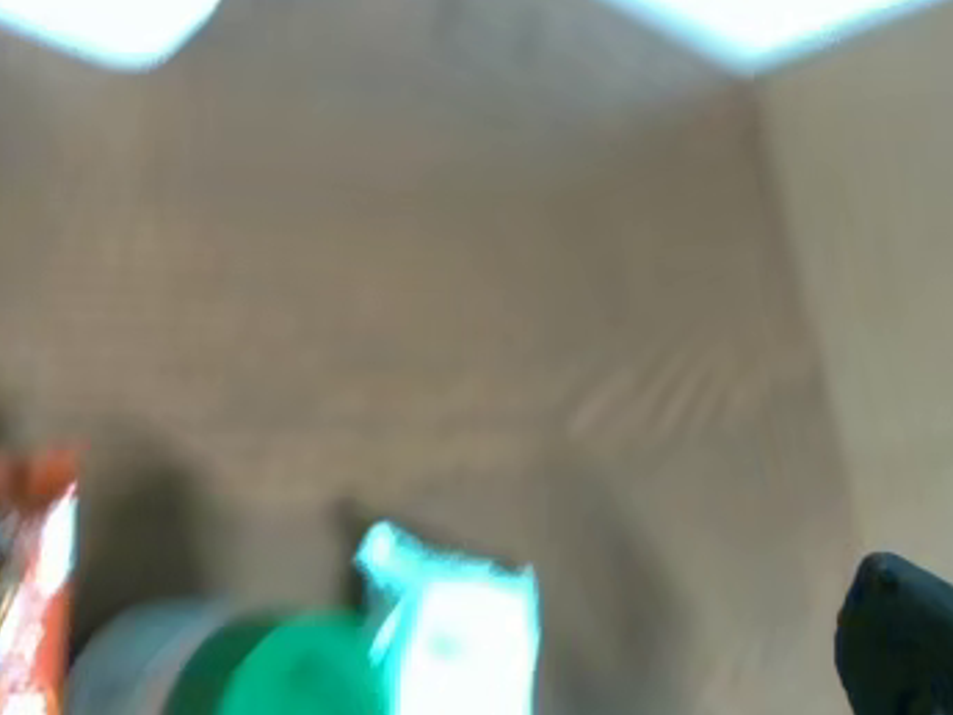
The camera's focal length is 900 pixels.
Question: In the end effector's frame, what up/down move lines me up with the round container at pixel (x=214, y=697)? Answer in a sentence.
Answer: In gripper coordinates, the vertical correction needed to align with the round container at pixel (x=214, y=697) is 11.9 centimetres down.

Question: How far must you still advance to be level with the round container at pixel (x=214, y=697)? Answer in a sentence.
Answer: Ignoring sideways offset, the round container at pixel (x=214, y=697) is ahead of the fingertips along the gripper's pointing direction by 8.5 centimetres.

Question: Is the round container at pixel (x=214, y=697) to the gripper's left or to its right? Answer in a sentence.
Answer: In the photo, the round container at pixel (x=214, y=697) is found to the left of the gripper.

